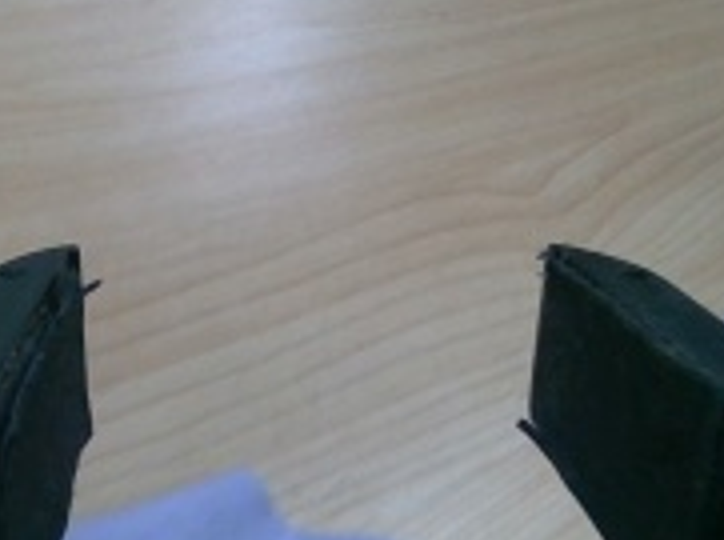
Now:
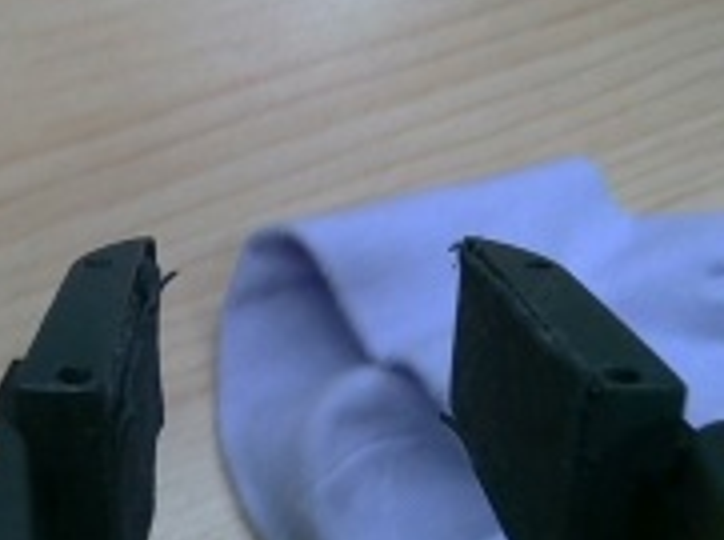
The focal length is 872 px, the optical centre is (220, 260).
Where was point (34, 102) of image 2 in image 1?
out of view
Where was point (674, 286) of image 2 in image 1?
out of view
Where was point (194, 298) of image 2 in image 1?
out of view
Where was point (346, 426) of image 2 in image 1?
out of view
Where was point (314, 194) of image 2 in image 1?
out of view
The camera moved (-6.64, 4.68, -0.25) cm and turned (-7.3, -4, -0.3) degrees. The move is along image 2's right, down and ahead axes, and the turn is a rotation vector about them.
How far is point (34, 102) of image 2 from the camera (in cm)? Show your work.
In image 1: out of view, so can't triangulate
Depth by eye ~ 22.1 cm
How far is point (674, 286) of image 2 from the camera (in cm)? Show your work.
In image 1: out of view, so can't triangulate
Depth by eye ~ 18.9 cm
